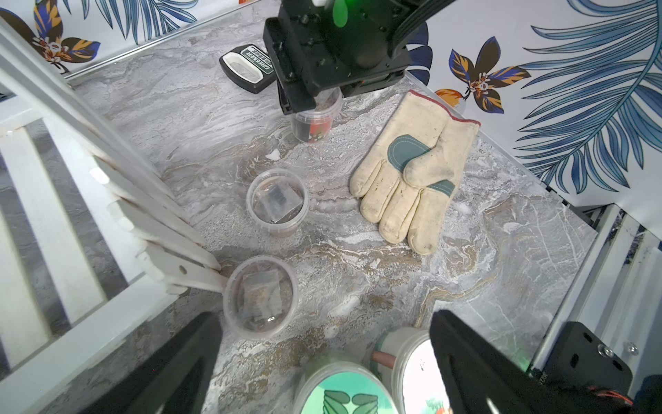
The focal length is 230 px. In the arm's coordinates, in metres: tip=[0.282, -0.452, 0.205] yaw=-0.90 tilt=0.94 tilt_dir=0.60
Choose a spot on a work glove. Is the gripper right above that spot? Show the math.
Work glove: at (412, 186)
Going straight down, the gripper lands at: (310, 320)
Error right in the image ~ 0.141 m
Error up in the image ~ 0.160 m
Image right, in the arm's axes = (cos(yaw), sin(yaw)) = (cos(-0.90), sin(-0.90)) = (0.622, -0.783)
Image up, in the arm's axes = (-sin(yaw), cos(yaw)) = (0.783, 0.622)
Move = error right * image right + error up * image up = 0.141 * (0.622, -0.783) + 0.160 * (0.783, 0.622) = (0.213, -0.011) m
New position = tip + move = (0.282, -0.452) + (0.213, -0.011) = (0.495, -0.463) m
Length of the move = sqrt(0.213**2 + (-0.011)**2) = 0.213 m
Lined up (within 0.02 m)? 0.213 >= 0.02, so no
